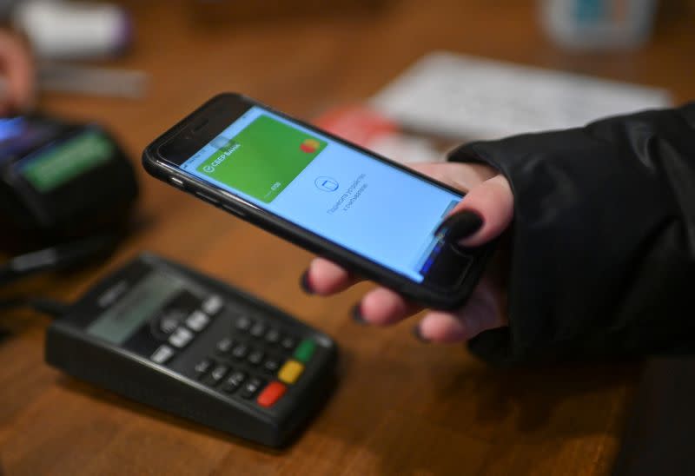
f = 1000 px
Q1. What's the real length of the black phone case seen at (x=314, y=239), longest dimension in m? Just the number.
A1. 0.137

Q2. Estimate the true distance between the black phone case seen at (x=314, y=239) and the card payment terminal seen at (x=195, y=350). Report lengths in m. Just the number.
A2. 0.072

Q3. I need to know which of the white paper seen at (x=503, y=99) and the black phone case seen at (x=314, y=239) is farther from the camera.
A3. white paper

